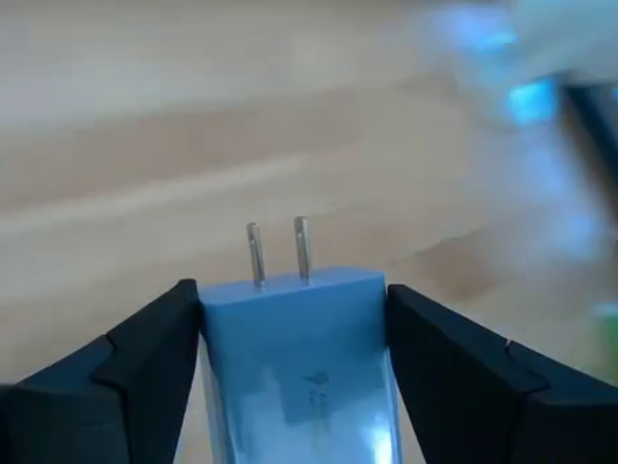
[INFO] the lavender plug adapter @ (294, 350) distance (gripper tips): 1.5 cm
